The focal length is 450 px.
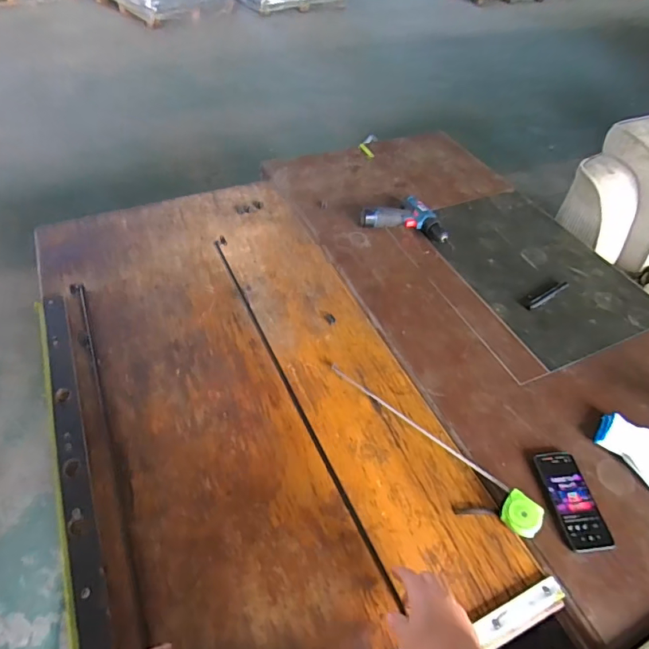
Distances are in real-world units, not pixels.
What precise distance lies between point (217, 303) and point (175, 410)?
0.897 ft

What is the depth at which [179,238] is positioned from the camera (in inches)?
45.67

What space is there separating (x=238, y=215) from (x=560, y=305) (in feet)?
2.76

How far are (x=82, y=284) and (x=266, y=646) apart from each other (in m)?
0.81

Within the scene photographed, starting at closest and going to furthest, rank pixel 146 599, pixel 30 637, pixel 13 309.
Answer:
pixel 146 599 < pixel 30 637 < pixel 13 309

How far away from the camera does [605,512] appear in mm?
757

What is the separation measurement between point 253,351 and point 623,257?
122.5 centimetres

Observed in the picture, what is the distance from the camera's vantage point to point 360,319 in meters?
1.00

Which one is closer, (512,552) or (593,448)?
(512,552)

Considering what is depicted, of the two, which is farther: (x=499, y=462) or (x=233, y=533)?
(x=499, y=462)

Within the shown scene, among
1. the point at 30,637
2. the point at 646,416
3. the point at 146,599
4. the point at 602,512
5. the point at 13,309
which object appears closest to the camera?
the point at 146,599

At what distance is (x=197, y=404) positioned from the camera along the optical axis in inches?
33.70

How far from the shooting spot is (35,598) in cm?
128.8

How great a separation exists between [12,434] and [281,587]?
1.51m

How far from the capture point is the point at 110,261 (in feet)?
3.57

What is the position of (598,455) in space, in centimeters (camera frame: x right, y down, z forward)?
(49.6, 23.7, 82.4)

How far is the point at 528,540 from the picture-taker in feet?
2.35

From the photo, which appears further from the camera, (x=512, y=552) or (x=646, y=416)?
(x=646, y=416)

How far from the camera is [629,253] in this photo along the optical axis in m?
1.42

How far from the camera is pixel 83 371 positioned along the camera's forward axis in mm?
874

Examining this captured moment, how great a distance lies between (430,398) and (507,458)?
0.17m

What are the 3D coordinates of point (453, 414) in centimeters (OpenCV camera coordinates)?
(24.5, 17.0, 86.3)

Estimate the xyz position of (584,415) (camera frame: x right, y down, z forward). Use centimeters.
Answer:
(50.6, 17.8, 88.6)
